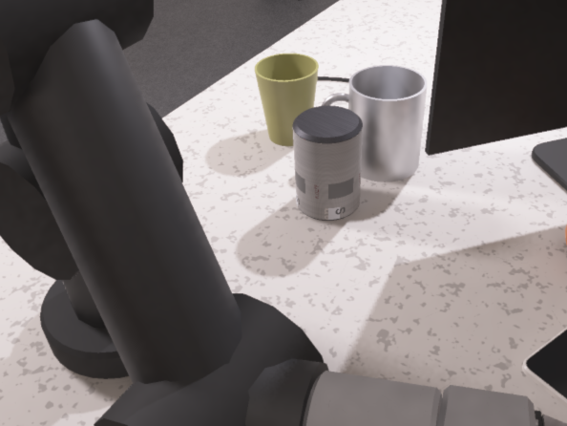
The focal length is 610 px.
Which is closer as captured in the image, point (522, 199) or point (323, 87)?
point (522, 199)

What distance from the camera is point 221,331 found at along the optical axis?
0.38 meters

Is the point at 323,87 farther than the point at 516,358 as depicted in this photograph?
Yes

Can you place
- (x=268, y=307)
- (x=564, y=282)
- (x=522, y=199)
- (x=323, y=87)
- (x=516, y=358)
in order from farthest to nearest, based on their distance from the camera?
1. (x=323, y=87)
2. (x=522, y=199)
3. (x=564, y=282)
4. (x=516, y=358)
5. (x=268, y=307)

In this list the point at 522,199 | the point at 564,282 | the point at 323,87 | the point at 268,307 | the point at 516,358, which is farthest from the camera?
the point at 323,87

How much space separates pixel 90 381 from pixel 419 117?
1.466 ft

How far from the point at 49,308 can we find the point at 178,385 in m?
0.24

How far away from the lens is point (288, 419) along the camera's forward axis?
361mm

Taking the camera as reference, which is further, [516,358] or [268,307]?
[516,358]

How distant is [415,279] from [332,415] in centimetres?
27.5

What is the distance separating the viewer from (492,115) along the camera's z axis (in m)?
0.61

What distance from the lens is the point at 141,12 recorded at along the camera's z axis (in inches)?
16.19

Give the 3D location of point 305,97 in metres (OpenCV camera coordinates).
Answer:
(0.028, -0.144, 0.765)

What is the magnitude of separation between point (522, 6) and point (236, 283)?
37.2 centimetres

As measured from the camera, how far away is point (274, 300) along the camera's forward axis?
59.7cm

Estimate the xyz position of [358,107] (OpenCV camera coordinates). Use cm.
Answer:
(8.5, -12.0, 69.5)

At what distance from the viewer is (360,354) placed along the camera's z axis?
0.54 m

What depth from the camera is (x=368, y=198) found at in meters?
0.72

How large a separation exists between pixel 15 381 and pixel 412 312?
364 mm

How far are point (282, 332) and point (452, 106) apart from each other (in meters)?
0.30

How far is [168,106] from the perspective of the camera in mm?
2872

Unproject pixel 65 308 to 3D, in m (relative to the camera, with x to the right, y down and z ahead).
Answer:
(-0.199, 0.086, 0.555)

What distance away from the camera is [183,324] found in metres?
0.37
